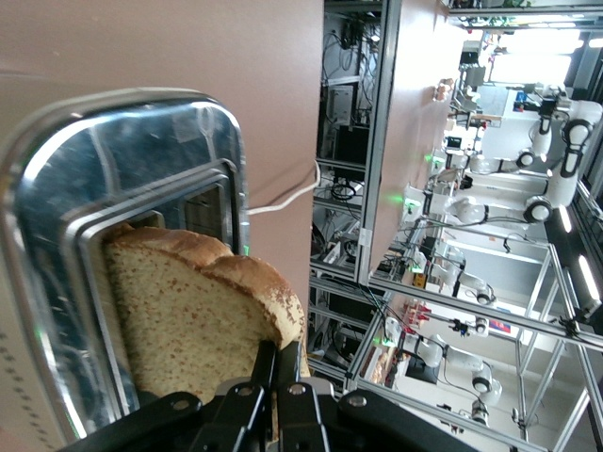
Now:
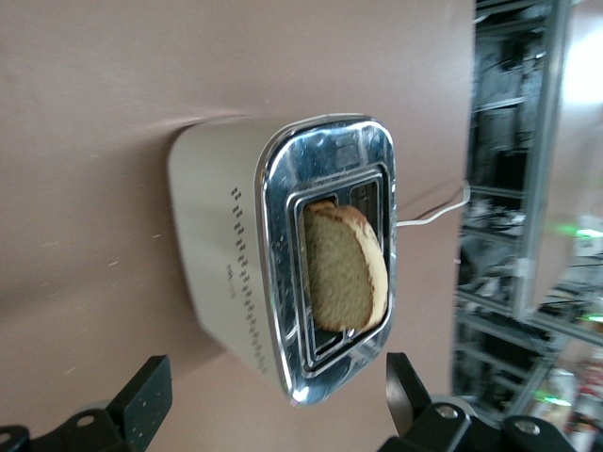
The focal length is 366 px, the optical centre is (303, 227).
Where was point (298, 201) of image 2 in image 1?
[88, 230]
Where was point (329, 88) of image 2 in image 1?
[155, 46]
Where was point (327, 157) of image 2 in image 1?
[137, 158]
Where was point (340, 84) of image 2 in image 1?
[171, 41]
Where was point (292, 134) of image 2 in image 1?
[67, 121]
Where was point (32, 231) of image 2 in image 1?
out of view
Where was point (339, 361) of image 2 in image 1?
hidden
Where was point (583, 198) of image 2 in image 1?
[407, 172]
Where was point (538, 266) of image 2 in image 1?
[374, 234]
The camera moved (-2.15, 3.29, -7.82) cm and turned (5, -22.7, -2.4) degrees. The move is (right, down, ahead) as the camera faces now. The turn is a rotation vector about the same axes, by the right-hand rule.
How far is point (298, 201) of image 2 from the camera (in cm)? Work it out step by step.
In image 1: (88, 230)
Lens distortion: small
With the camera's turn undone = (88, 230) rotated by (-5, 22.7, 2.4) degrees = (252, 255)
Disparity in y = 255 - 201 = 54 px
Pixels from centre = 255 - 227 = 28 px
Depth = (focal length * move down - pixels from centre * move ahead) / disparity = (366 * 3.29 - 28 * (-7.82)) / 54 = (1204.14 - (-218.96)) / 54 = 1423.1 / 54 = 26.4 cm
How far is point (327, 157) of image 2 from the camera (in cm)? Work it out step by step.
In image 1: (137, 158)
Lens distortion: small
With the camera's turn undone = (137, 158) rotated by (-5, 22.7, 2.4) degrees = (295, 192)
Disparity in y = 192 - 157 = 35 px
Pixels from centre = 192 - 227 = -35 px
Depth = (focal length * move down - pixels from centre * move ahead) / disparity = (366 * 3.29 - (-35) * (-7.82)) / 35 = (1204.14 - 273.7) / 35 = 930.44 / 35 = 26.6 cm
